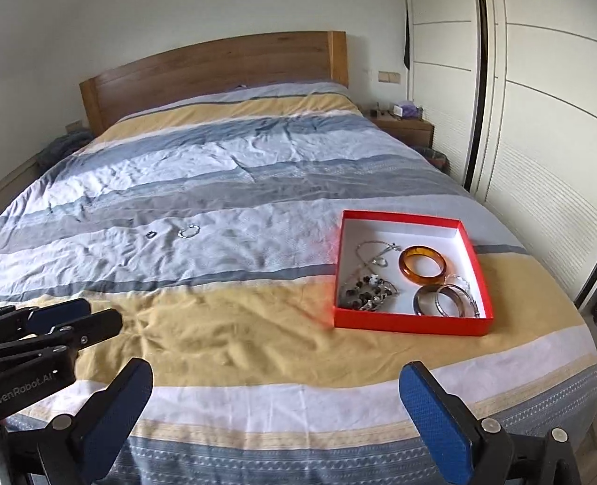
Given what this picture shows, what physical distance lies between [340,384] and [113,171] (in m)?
1.044

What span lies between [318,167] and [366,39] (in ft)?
5.198

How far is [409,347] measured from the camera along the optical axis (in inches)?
11.75

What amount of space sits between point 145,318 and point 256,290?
161 millimetres

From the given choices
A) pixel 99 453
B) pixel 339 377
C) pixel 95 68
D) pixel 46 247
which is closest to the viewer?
pixel 99 453

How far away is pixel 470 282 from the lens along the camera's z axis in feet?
1.209

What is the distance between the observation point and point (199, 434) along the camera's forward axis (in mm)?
213

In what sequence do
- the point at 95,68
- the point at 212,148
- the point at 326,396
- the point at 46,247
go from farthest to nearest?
the point at 95,68
the point at 212,148
the point at 46,247
the point at 326,396

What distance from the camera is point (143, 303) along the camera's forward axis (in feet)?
1.217

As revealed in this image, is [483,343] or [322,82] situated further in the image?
[322,82]

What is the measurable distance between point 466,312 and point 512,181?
112.7 cm

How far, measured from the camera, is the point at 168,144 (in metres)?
1.073

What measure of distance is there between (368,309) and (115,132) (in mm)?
1681

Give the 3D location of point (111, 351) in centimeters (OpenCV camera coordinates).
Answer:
(-23.7, 13.3, 29.3)

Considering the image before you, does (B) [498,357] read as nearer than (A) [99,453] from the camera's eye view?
No

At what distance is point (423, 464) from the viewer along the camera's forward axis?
0.611 feet

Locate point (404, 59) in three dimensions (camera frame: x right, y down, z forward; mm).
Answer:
(788, -1352, 1707)

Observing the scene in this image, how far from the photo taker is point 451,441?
6.2 centimetres

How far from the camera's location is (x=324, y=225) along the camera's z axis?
1.621 ft

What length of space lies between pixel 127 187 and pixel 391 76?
190.2 centimetres

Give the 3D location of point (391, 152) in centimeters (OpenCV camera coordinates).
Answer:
(28.4, -27.8, 82.4)

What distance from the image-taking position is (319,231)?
1.587 feet

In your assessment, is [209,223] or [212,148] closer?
[209,223]
